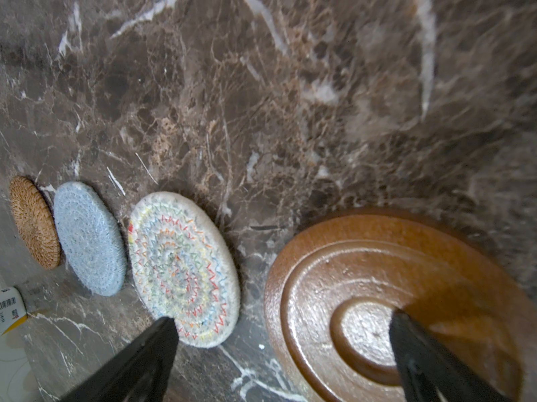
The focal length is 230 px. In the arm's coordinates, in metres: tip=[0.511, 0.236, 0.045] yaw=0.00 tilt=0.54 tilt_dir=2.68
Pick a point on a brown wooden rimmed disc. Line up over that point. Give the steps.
Brown wooden rimmed disc: at (370, 263)
Spot straight below the gripper: (299, 301)
Offset right in the picture: about 0.030 m
Offset up in the picture: about 0.027 m
Picture right, in the arm's axes = (cos(yaw), sin(yaw)) = (cos(0.00), sin(0.00)) = (1.000, 0.000)
Picture up, in the arm's axes = (-sin(yaw), cos(yaw)) = (0.000, 1.000)
Move = offset right * picture right + offset up * picture up = 0.030 * (1.000, 0.000) + 0.027 * (0.000, 1.000) = (0.030, 0.027) m
Target = tip + move = (0.511, 0.236) + (0.030, 0.027) = (0.541, 0.263) m
Length of the move = sqrt(0.030^2 + 0.027^2) = 0.040 m
Lined up already (within 0.02 m)? 0.040 >= 0.02, so no
